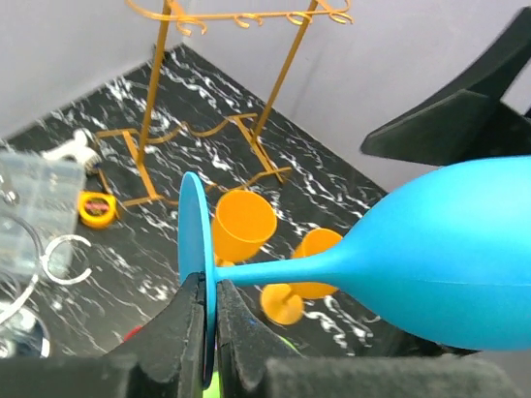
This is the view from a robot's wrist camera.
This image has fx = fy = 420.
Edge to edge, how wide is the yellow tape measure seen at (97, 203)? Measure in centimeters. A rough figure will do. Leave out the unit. 6
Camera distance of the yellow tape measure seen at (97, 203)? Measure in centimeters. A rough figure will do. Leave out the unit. 68
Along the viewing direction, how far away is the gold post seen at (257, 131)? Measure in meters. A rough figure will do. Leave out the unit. 0.78
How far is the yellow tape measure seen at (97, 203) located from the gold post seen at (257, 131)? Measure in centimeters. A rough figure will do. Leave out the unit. 32
